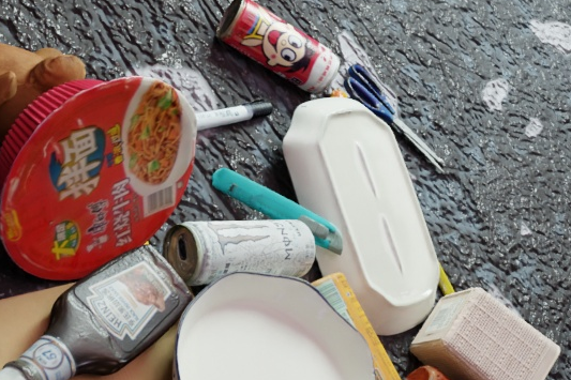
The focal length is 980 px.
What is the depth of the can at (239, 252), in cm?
92.0
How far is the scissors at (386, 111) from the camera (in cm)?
115.9
